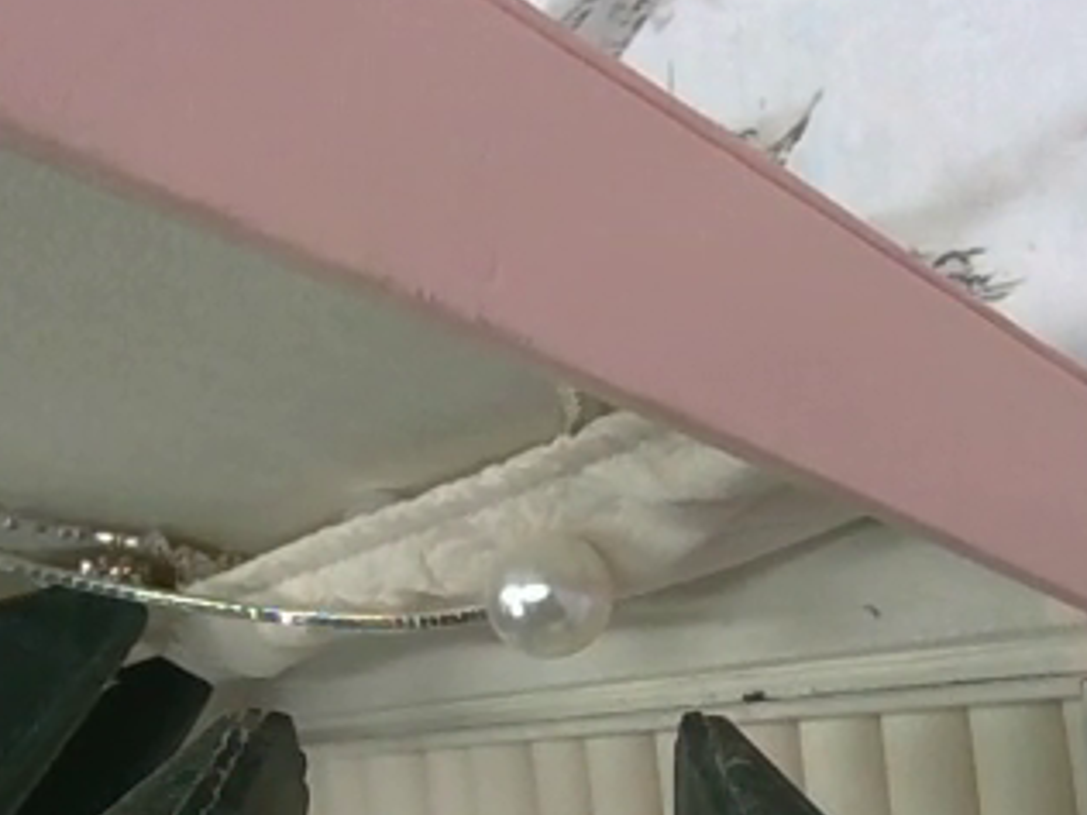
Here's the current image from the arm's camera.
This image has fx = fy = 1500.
width (the small pearl at pixel <552, 600>) = 0.6 in
the small pearl at pixel <552, 600> camera depth = 7.1 in
